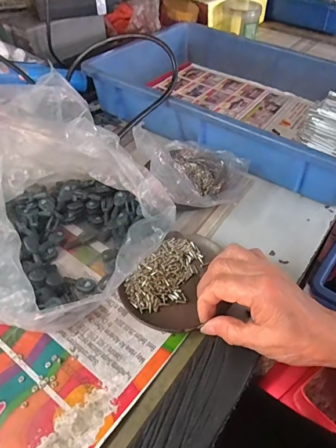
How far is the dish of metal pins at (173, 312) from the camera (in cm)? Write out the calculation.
Edges: (122, 304), (231, 304)
Real size ≈ 10.8 cm
Size in pixels = 231 - 122 = 109 px
Focal length ≈ 340 px
Distance = focal length * real size / size in pixels = 340 * 10.8 / 109 = 33.7 cm
